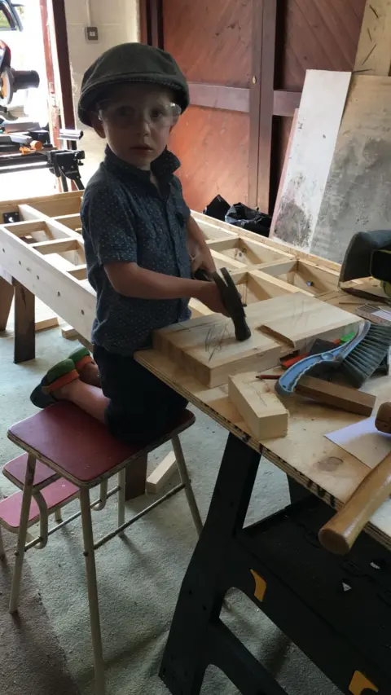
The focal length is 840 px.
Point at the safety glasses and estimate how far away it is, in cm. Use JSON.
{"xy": [138, 113], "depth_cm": 158.1}
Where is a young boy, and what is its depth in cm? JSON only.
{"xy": [132, 245], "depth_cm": 158.1}
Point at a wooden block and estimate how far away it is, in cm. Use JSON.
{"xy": [264, 342], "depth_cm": 156.3}
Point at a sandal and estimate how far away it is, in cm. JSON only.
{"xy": [54, 383], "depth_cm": 189.1}
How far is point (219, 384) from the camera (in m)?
1.49
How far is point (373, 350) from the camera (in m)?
1.54
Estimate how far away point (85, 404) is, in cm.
182.2
